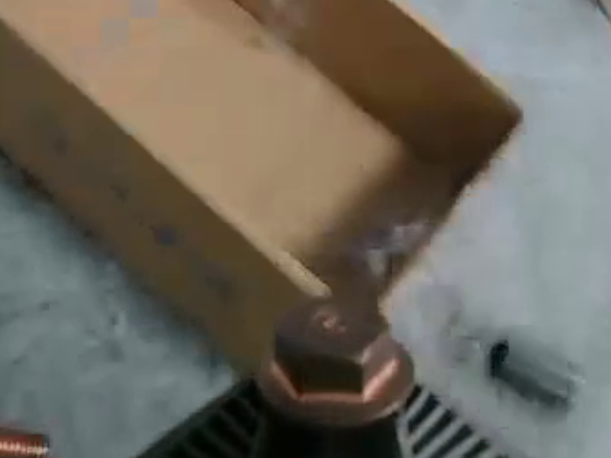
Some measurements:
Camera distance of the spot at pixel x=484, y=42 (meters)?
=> 0.509 m
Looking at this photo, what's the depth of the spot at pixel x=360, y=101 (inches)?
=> 15.3 in
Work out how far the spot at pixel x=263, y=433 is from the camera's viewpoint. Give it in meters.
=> 0.111 m
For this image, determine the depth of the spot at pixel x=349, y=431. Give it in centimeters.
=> 10.8 cm
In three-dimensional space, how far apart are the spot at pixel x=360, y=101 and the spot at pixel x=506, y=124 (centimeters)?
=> 7.0 cm
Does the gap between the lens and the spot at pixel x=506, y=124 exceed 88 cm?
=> No
